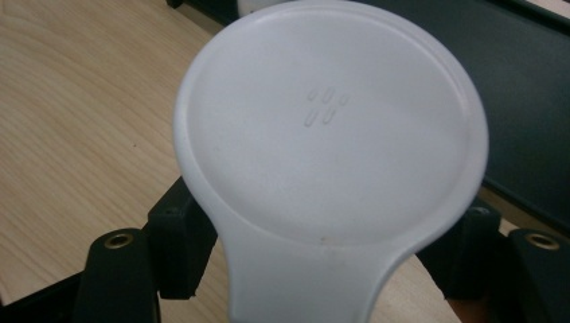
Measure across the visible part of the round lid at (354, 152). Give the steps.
Actual size: about 7.1 cm
Edges: (200, 204), (483, 109)
Size in the image = sqrt((483 - 200)^2 + (204 - 109)^2) = 299 px
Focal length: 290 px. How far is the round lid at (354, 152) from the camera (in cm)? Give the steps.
Distance = focal length * actual size / size in the image = 290 * 7.1 / 299 = 6.9 cm
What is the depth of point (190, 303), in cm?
16.7
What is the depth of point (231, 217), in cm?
6.3
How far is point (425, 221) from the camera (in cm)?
6.3
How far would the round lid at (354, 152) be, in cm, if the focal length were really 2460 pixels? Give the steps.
Distance = focal length * actual size / size in the image = 2460 * 7.1 / 299 = 58.4 cm
